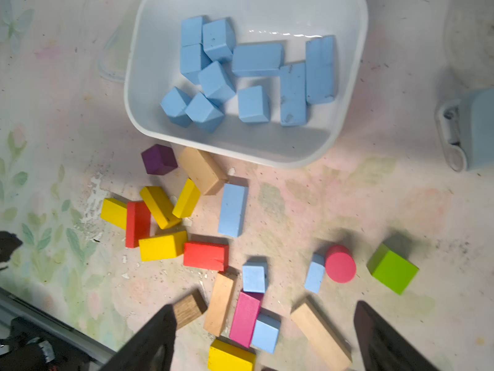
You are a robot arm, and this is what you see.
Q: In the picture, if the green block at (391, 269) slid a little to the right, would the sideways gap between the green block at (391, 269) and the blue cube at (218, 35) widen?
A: yes
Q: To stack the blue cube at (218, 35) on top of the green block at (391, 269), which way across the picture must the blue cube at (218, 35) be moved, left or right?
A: right
